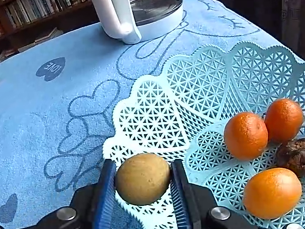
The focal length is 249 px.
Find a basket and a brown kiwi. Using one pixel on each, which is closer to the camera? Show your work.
Basket: pixel (265, 70), depth ≈ 23.3 cm
Brown kiwi: pixel (142, 178), depth ≈ 11.0 cm
Depths: 11.0 < 23.3
Closer to the camera: brown kiwi
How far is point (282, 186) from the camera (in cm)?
14.0
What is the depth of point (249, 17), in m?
1.138
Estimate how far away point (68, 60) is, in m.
0.445
